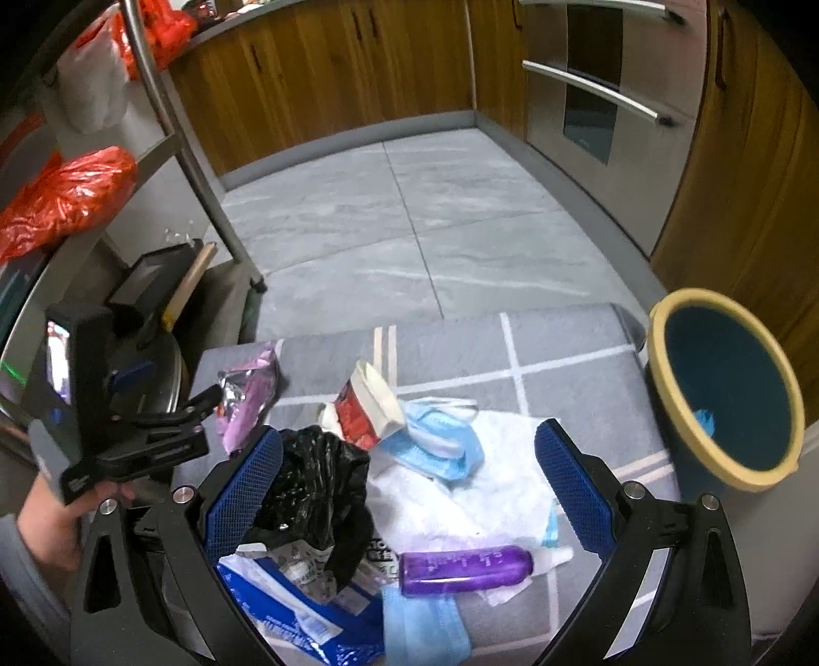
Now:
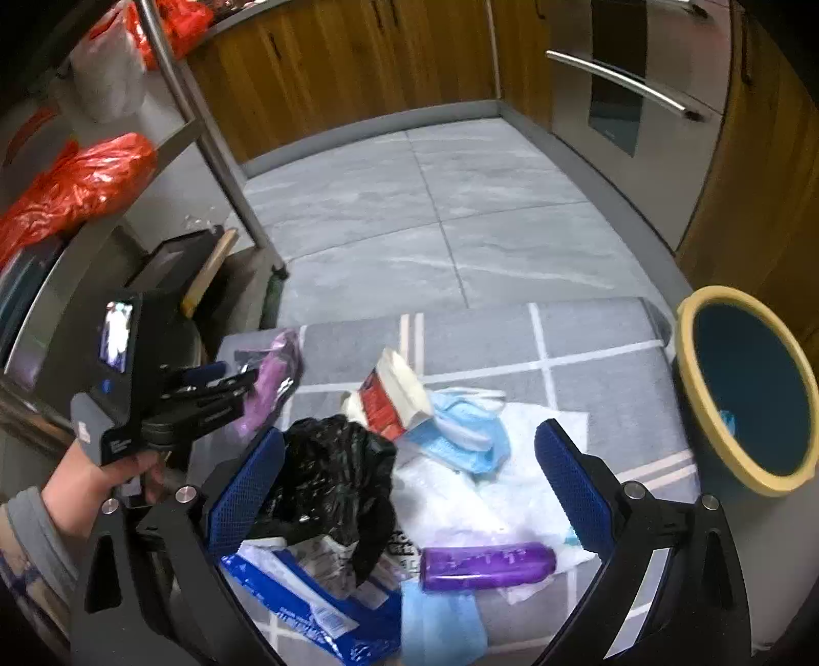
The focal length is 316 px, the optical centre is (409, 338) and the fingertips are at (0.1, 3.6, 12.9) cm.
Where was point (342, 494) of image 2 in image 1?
[317, 501]
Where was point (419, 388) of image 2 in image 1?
[392, 398]
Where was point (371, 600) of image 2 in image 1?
[353, 606]
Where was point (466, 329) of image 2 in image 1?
[438, 340]
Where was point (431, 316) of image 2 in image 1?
[404, 328]
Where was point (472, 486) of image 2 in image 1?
[447, 492]
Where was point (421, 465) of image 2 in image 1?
[395, 474]
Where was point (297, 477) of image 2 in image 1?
[277, 487]
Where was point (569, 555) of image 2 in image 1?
[547, 557]
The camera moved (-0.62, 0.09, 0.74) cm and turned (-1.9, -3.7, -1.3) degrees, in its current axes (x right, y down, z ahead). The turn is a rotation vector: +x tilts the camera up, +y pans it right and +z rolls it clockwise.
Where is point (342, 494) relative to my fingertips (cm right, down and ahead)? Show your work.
Match in image 1: (317, 501)
Lens distortion: too large to triangulate
Depth by eye: about 13.0 cm
Right of the camera: about -3.1 cm
Down from the camera: about 7.1 cm
From the fingertips = (right, down, depth) - fingertips = (-3.1, 7.1, 13.0) - (0.1, 3.6, 12.9) = (-3.2, 3.5, 0.1) cm
Between the fingers? no
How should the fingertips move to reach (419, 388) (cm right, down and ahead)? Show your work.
Match in image 1: (392, 398)
Lens distortion: small
With the camera's turn undone = (392, 398) rotated by (1.9, 3.7, 1.3) degrees = (411, 387)
Shift in x = 411 - 419 = -8 px, too small to triangulate
Depth by eye: about 23.1 cm
Right of the camera = (x - centre x) * depth / focal length = (419 - 409) * 23.1 / 316 = 0.7 cm
Down from the camera = (y - centre y) * depth / focal length = (388 - 338) * 23.1 / 316 = 3.7 cm
From the fingertips = (right, down, depth) - fingertips = (0.7, 3.7, 23.1) - (0.1, 3.6, 12.9) = (0.6, 0.1, 10.2) cm
Between the fingers? no
